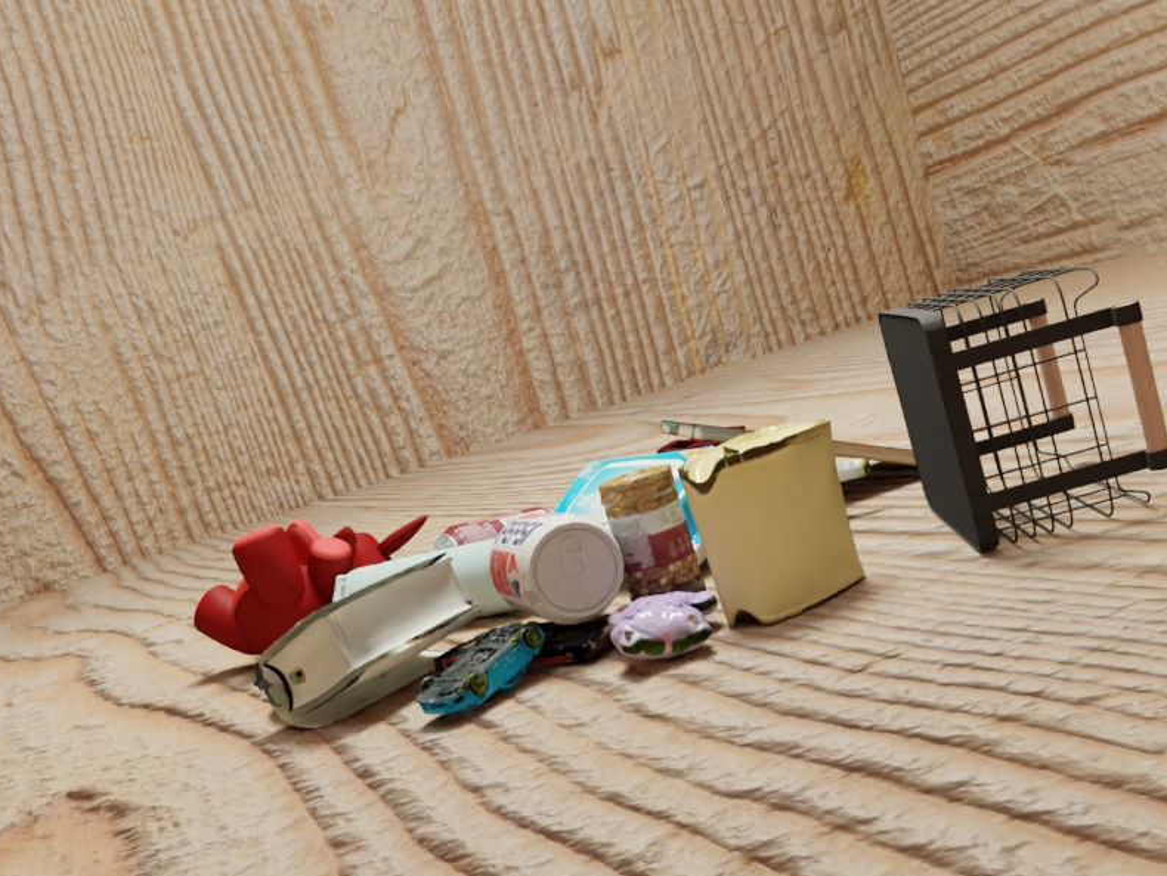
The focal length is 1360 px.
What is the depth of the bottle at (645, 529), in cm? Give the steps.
Opposite edges: (633, 470), (669, 592)
Physical size parallel to the image plane ≈ 9.2 cm
Size in the image = √((669 − 633)² + (592 − 470)²) = 127 px
Distance = focal length × physical size / size in the image = 1360 × 9.2 / 127 = 98.5 cm
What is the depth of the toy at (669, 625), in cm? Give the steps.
Opposite edges: (609, 618), (717, 602)
Physical size parallel to the image plane ≈ 7.2 cm
Size in the image = √((717 − 609)² + (618 − 602)²) = 109 px
Distance = focal length × physical size / size in the image = 1360 × 7.2 / 109 = 89.8 cm
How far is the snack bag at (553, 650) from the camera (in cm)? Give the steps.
Opposite edges: (435, 659), (610, 642)
Physical size parallel to the image plane ≈ 12.8 cm
Size in the image = √((610 − 435)² + (659 − 642)²) = 176 px
Distance = focal length × physical size / size in the image = 1360 × 12.8 / 176 = 98.9 cm
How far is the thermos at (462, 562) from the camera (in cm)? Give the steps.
Opposite edges: (334, 600), (490, 570)
Physical size parallel to the image plane ≈ 14.0 cm
Size in the image = √((490 − 334)² + (600 − 570)²) = 159 px
Distance = focal length × physical size / size in the image = 1360 × 14.0 / 159 = 119.7 cm
